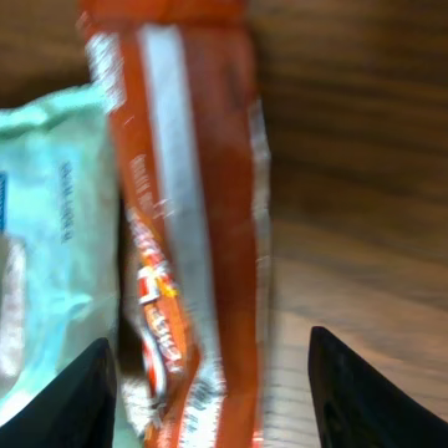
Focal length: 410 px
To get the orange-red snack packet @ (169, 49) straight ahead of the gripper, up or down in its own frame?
up
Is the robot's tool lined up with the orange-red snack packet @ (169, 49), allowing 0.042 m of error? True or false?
false
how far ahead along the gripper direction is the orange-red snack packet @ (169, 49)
4.4 cm
